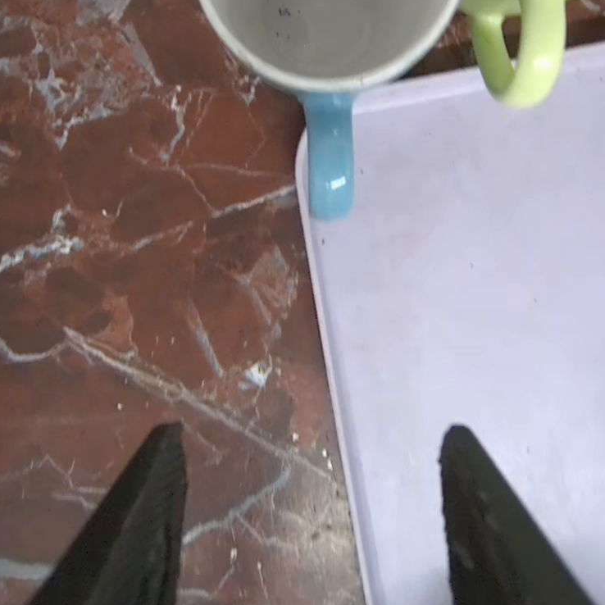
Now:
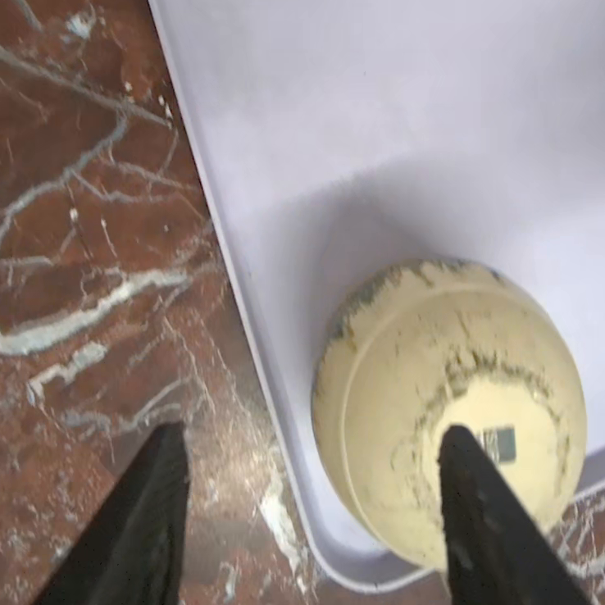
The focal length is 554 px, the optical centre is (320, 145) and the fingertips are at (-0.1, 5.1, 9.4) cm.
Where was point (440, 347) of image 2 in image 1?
out of view
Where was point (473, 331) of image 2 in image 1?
out of view
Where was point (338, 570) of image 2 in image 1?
out of view
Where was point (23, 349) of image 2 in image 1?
out of view
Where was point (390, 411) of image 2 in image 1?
out of view
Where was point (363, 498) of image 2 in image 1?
out of view
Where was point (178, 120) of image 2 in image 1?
[339, 475]
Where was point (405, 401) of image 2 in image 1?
out of view
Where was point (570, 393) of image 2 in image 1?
out of view
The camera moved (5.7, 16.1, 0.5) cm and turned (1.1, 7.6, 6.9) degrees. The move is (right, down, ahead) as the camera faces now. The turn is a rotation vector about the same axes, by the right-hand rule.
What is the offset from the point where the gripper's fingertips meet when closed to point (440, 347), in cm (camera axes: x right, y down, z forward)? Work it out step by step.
In image 1: out of view, so can't triangulate
Estimated depth: about 18.0 cm
Right of the camera: about 3.9 cm
Down from the camera: about 6.1 cm
Offset = (right, down, depth) - fingertips = (3.9, 6.1, 18.0) - (-0.1, 5.1, 9.4) = (4.0, 1.0, 8.6) cm
If I closed now, would that point be between the fingertips? no
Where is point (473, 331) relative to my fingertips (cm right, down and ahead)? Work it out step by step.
In image 1: out of view, so can't triangulate
Estimated depth: about 18.3 cm
Right of the camera: about 5.0 cm
Down from the camera: about 5.8 cm
Offset = (right, down, depth) - fingertips = (5.0, 5.8, 18.3) - (-0.1, 5.1, 9.4) = (5.1, 0.7, 8.9) cm
If I closed now, would that point be between the fingertips? no
